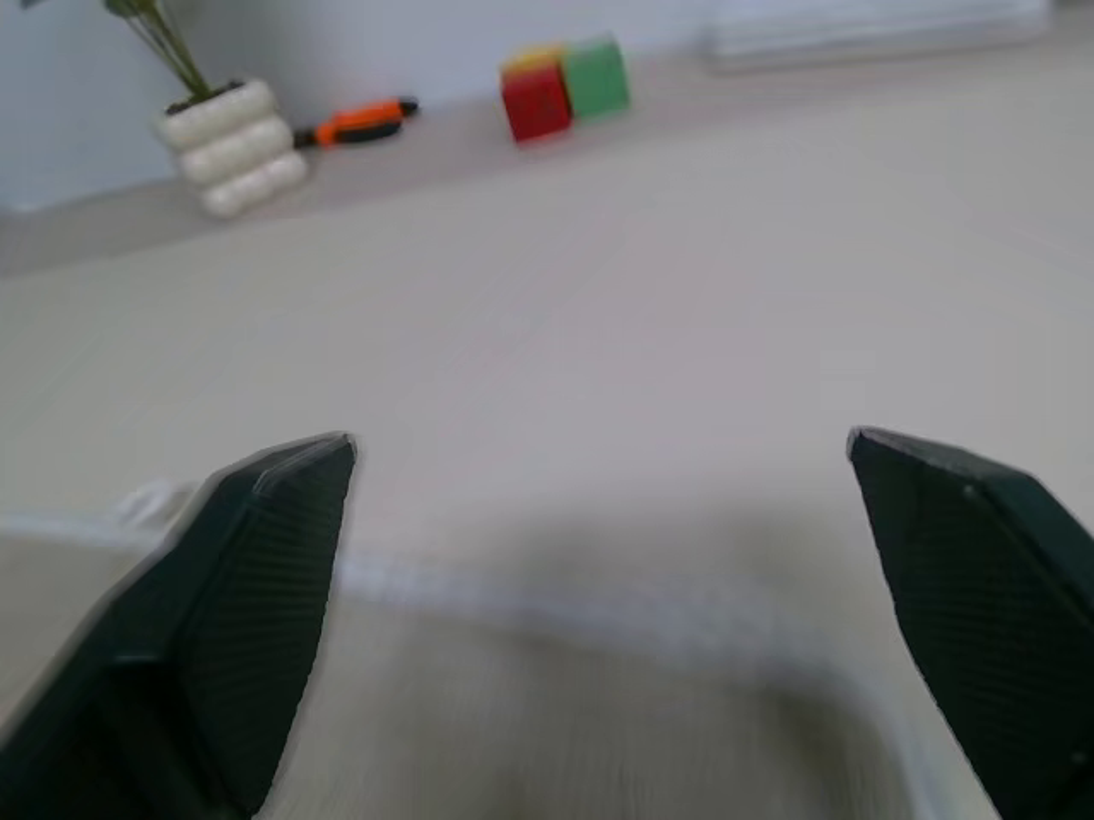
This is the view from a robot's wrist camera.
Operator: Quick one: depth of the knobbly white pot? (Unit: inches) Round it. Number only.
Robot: 20
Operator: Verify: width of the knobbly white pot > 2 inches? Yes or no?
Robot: yes
